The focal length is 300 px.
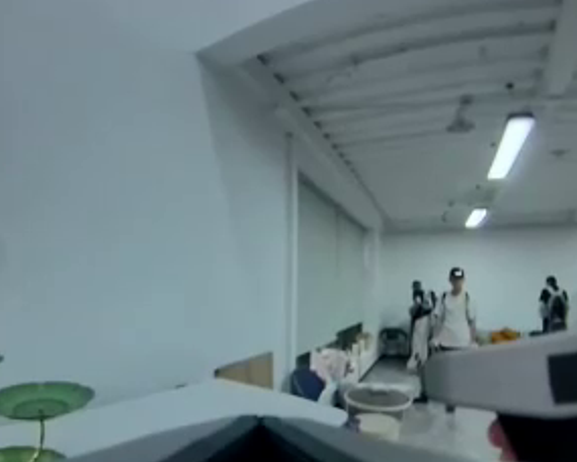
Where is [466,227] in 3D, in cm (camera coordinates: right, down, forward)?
(346.6, -11.4, 563.0)

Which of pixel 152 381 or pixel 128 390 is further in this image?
pixel 152 381

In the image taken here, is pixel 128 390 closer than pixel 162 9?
Yes

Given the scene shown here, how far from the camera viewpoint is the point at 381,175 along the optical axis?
396.0 cm

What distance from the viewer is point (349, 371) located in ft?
11.73

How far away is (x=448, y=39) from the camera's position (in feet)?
5.36

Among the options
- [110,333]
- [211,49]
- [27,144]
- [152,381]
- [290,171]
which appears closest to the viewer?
[27,144]

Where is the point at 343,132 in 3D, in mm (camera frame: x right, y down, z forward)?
(529, -945, 2913)

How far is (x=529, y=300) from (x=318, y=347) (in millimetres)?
4416

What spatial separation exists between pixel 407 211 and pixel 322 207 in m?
2.53

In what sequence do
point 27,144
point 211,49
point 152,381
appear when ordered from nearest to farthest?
point 27,144 < point 152,381 < point 211,49

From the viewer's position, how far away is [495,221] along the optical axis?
17.715 feet

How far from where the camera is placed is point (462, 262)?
549.4 cm

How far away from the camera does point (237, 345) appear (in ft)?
5.25

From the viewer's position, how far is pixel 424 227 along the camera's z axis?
230.08 inches

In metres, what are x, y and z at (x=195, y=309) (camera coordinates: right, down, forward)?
(-0.429, 0.359, 1.334)

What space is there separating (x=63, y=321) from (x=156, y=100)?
985 millimetres

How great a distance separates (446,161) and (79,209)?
3623 millimetres

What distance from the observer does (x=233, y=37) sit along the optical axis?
140.4 cm

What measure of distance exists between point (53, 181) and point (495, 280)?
645.4cm

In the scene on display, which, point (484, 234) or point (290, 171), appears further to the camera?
point (484, 234)

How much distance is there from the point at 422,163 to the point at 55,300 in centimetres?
370.4

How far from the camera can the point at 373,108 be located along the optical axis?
8.149ft
